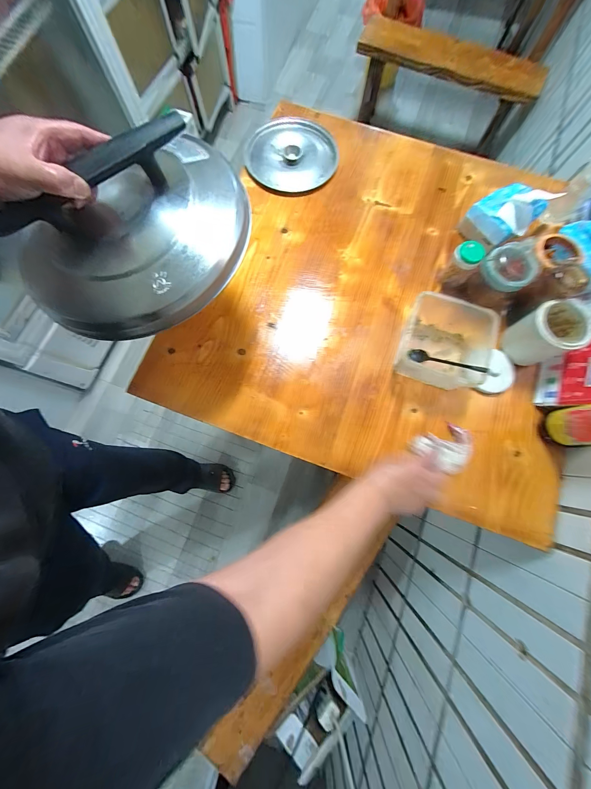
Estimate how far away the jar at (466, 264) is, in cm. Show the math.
Edge pixels: (475, 241), (444, 286)
Real span ≈ 10.7 cm
Span in the image = √((475 - 444)² + (286 - 241)²) = 55 px
Focal length ≈ 270 px
Depth = focal length × real span / span in the image = 270 × 10.7 / 55 = 52.5 cm
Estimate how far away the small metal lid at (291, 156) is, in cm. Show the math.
Edge pixels: (243, 156), (338, 156)
Real span ≈ 21.8 cm
Span in the image = 338 - 243 = 95 px
Depth = focal length × real span / span in the image = 270 × 21.8 / 95 = 62.0 cm
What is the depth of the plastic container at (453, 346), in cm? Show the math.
Edge pixels: (402, 330), (491, 356)
Real span ≈ 16.8 cm
Span in the image = √((491 - 402)² + (356 - 330)²) = 93 px
Depth = focal length × real span / span in the image = 270 × 16.8 / 93 = 48.8 cm
